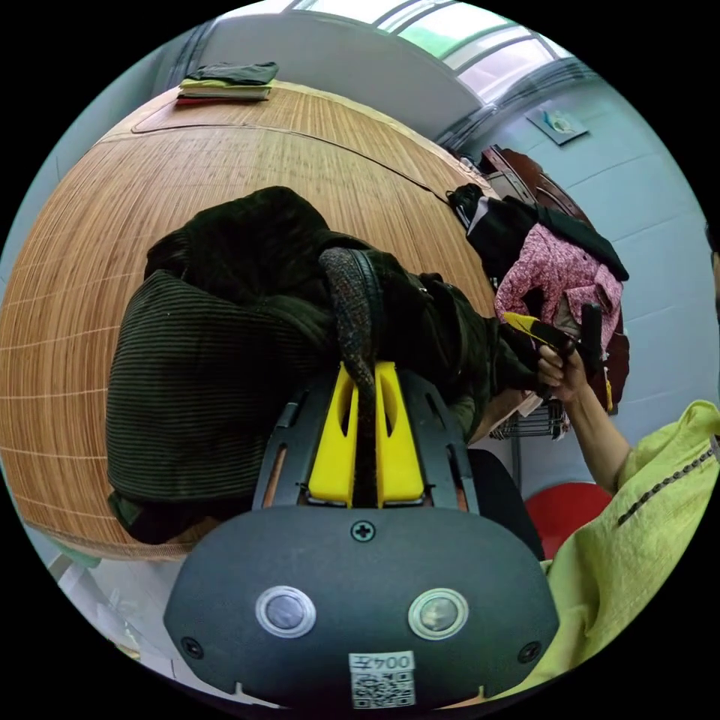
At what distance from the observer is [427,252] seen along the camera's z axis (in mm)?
444

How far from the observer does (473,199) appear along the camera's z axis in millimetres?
612

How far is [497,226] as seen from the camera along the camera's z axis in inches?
22.91

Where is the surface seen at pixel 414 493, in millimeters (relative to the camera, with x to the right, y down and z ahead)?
(17, 41, 61)

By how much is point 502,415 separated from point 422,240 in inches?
19.01

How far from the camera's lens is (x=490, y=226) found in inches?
23.22

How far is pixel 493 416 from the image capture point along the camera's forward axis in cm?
43.8

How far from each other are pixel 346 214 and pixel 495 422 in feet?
1.825

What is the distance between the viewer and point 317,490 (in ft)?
0.199

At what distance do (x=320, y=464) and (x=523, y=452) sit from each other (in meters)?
2.297

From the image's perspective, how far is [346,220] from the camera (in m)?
0.334

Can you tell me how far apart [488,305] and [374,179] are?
48.2 centimetres

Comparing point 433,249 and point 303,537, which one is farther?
point 433,249

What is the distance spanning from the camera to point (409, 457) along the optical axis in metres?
0.071

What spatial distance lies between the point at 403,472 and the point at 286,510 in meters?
0.040

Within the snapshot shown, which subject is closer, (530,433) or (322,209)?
(322,209)

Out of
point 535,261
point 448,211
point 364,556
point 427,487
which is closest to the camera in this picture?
point 364,556

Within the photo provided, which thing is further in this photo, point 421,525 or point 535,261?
point 535,261

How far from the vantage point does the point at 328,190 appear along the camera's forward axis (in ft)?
1.077

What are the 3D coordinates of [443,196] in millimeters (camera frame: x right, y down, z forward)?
(311, -647, 613)

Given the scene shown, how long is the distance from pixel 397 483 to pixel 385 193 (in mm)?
586

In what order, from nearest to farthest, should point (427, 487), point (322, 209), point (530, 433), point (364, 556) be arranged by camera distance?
point (364, 556)
point (427, 487)
point (322, 209)
point (530, 433)

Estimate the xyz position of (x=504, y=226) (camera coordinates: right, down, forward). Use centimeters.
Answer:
(52.7, -51.5, 57.3)
